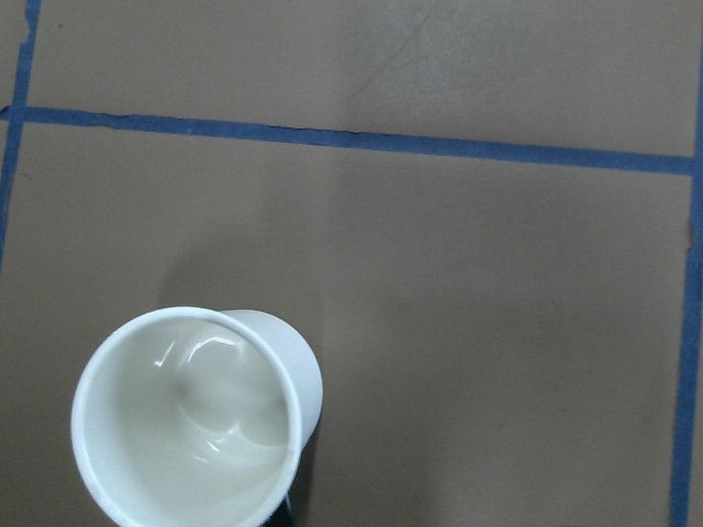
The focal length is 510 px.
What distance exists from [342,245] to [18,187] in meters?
0.20

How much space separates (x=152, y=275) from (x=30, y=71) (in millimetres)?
151

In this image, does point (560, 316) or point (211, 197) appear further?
point (211, 197)

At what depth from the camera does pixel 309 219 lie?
29.1 cm

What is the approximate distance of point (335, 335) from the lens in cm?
28.6

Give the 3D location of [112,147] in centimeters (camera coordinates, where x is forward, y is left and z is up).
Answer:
(30.6, 14.5, 6.9)

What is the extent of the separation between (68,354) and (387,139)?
0.742 ft

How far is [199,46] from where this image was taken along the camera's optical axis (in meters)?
0.30

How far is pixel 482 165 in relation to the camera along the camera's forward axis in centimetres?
28.2

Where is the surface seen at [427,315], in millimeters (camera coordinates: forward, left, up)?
(281, -41, -30)

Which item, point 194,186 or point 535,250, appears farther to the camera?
point 194,186

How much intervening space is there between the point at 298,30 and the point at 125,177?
0.441 feet

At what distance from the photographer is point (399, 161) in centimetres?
28.7

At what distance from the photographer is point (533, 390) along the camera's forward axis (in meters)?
0.27

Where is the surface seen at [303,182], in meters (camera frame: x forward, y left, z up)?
(0.292, 0.028, 0.046)

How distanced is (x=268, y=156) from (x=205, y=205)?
47mm

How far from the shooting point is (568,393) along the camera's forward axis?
0.27 m

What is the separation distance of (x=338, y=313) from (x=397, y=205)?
2.72 inches

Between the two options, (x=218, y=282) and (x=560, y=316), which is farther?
(x=218, y=282)

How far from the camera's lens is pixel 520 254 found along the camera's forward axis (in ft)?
0.91

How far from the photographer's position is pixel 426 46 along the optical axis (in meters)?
0.29
